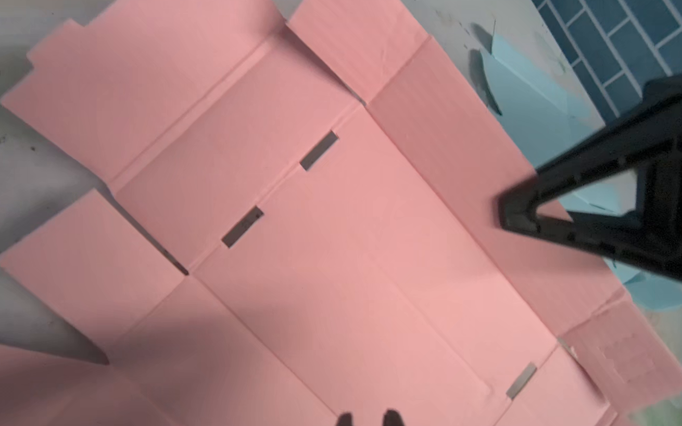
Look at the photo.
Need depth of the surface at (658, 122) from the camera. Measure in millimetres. 119 millimetres.
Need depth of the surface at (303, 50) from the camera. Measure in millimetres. 157 millimetres.
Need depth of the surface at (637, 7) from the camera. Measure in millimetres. 540 millimetres.
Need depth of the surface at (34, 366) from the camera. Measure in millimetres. 126 millimetres.
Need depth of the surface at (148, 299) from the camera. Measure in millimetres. 141 millimetres.
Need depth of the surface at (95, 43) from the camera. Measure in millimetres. 132 millimetres.
